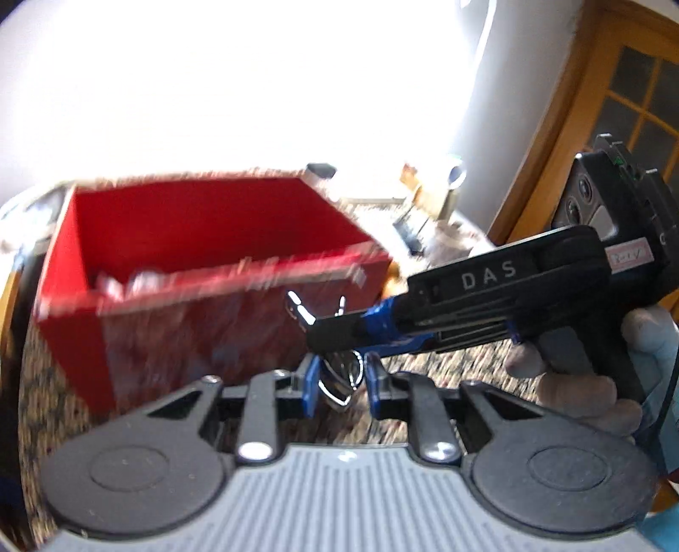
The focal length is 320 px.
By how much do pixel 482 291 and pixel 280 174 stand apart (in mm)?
337

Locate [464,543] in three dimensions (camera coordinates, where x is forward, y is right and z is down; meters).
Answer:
(0.034, 0.018, 0.041)

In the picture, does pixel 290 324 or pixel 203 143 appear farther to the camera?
pixel 203 143

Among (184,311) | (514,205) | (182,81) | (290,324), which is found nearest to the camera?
(184,311)

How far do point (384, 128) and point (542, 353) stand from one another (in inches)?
34.09

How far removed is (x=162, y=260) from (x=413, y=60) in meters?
0.822

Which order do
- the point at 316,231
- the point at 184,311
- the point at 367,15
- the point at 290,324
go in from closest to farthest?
the point at 184,311 → the point at 290,324 → the point at 316,231 → the point at 367,15

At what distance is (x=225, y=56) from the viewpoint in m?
0.495

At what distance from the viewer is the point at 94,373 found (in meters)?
0.172

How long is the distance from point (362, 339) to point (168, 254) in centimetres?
32.1

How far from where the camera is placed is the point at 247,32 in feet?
1.576

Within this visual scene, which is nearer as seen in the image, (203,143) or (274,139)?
(203,143)

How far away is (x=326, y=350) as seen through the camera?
5.70 inches

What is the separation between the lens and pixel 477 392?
0.286ft

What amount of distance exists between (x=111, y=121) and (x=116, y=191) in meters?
0.371

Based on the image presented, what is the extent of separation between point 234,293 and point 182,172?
0.566 metres

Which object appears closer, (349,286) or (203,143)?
(349,286)

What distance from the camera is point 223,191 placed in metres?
0.347

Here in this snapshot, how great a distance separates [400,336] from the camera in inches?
4.86

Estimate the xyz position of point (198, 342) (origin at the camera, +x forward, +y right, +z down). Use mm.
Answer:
(217, -115, 45)

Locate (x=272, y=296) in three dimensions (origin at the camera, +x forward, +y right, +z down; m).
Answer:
(0.231, -0.058, 0.010)

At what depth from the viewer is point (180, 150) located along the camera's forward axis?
0.580 meters

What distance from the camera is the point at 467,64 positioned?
0.808 metres
